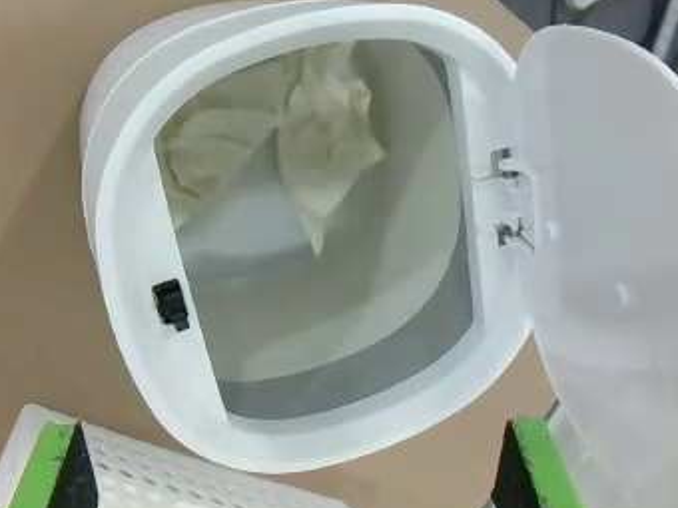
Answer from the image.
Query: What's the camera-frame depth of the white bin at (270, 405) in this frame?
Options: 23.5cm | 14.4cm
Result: 23.5cm
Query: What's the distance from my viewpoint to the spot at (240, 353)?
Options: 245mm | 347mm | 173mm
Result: 347mm
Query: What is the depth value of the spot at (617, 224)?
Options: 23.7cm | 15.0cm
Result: 15.0cm
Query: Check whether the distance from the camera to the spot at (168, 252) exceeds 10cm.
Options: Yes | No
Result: Yes
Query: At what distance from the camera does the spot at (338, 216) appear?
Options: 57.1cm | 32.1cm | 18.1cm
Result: 32.1cm
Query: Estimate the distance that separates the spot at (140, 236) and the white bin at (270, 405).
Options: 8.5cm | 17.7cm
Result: 8.5cm
